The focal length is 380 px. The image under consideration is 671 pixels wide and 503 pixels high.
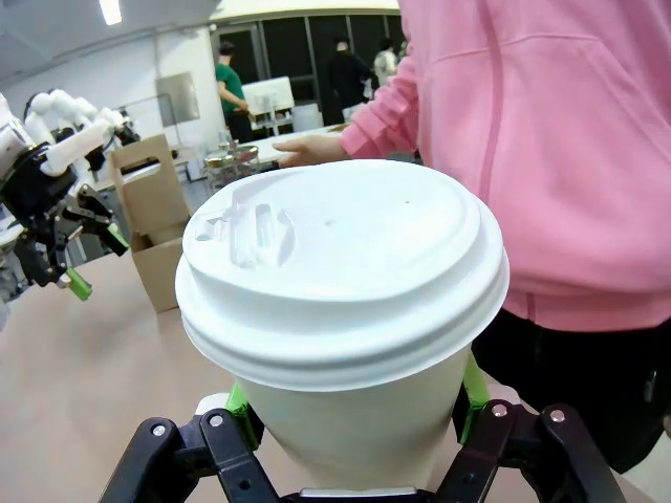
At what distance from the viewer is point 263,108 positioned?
4725 millimetres

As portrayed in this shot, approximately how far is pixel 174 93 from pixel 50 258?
603.8 cm

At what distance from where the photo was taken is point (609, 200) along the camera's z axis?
0.687 ft

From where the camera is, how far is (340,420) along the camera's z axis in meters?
0.085

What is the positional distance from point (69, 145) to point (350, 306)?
373 millimetres

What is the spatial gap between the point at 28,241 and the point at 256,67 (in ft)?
20.017

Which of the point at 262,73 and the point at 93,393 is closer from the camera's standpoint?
the point at 93,393

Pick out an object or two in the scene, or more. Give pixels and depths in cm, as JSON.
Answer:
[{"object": "cup", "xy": [346, 315], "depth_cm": 6.8}, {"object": "brown carrier", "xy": [158, 231], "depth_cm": 54.5}]

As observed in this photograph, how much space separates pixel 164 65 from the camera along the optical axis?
16.549 feet

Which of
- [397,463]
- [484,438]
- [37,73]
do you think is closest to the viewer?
[484,438]

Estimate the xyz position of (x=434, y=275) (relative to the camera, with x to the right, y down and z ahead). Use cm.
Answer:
(1.9, 0.3, 7.1)

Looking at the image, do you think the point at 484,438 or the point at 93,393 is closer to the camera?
the point at 484,438

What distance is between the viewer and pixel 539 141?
9.60 inches

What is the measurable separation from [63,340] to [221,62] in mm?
4170

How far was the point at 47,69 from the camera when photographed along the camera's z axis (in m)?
4.270

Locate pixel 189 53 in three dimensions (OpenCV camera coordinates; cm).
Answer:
(-231.1, -325.5, 512.8)

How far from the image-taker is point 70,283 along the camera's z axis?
0.344 meters

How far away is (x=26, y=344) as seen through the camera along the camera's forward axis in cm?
45.0
